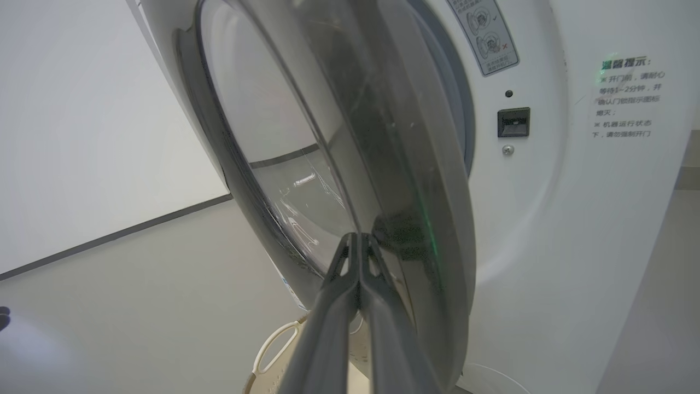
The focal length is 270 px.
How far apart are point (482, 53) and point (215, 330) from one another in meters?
0.814

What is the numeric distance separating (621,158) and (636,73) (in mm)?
45

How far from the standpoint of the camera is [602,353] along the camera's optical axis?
212mm

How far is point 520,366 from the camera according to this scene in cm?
27.7

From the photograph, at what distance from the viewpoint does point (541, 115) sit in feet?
0.541

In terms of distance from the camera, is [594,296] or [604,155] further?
[594,296]

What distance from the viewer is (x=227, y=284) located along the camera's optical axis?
83.8cm

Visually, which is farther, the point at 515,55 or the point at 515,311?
the point at 515,311

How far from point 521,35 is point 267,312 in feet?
2.445

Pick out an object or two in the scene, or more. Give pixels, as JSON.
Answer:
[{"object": "door", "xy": [382, 137]}]

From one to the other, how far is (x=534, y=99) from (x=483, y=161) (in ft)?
0.178

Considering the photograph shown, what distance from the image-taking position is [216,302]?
2.565 ft

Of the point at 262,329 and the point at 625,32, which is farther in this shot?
the point at 262,329

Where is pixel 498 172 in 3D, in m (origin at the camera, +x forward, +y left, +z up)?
(0.203, -0.115, 0.020)

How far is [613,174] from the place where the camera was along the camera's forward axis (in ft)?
0.486

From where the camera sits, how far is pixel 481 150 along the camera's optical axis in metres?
0.202

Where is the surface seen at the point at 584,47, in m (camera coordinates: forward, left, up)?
(0.129, -0.120, 0.077)

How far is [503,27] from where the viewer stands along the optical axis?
0.505ft
